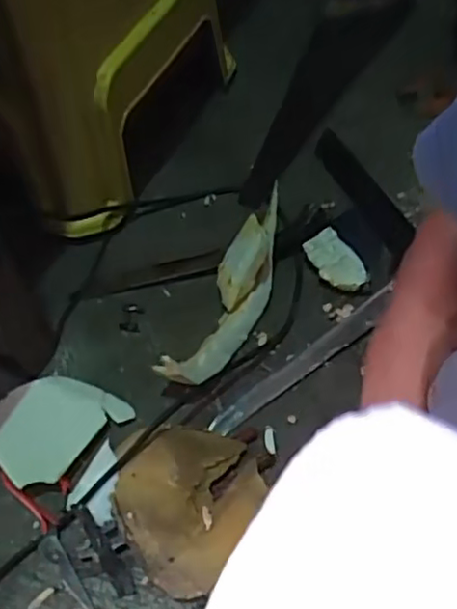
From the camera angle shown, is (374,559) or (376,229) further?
(376,229)

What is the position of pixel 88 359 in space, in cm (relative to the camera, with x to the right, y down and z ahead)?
(-14.6, 5.9, 68.0)

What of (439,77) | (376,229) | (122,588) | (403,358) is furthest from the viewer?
(439,77)

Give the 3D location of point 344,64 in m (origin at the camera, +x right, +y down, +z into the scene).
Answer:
(0.168, -0.342, 0.990)

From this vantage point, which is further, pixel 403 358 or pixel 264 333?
pixel 264 333

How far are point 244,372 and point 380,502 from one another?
1.577 ft

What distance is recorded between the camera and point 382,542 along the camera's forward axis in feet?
0.638

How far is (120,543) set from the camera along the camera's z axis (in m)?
0.568

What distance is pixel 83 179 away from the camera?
2.582 feet

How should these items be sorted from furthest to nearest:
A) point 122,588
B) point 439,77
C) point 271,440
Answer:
point 439,77 → point 271,440 → point 122,588

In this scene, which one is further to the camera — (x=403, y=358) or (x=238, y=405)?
(x=238, y=405)

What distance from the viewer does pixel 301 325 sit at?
716mm

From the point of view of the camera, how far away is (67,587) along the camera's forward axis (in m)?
0.553

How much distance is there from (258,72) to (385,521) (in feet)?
2.813

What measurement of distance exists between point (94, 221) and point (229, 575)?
1.845ft

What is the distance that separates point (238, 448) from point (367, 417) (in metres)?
0.446

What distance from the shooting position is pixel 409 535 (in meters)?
0.187

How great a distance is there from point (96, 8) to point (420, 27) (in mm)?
479

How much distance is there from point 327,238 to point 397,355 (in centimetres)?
34.4

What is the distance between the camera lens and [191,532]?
563mm

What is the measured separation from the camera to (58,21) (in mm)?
816

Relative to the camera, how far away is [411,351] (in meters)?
0.419

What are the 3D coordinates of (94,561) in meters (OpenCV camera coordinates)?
(-0.118, 0.227, 0.558)
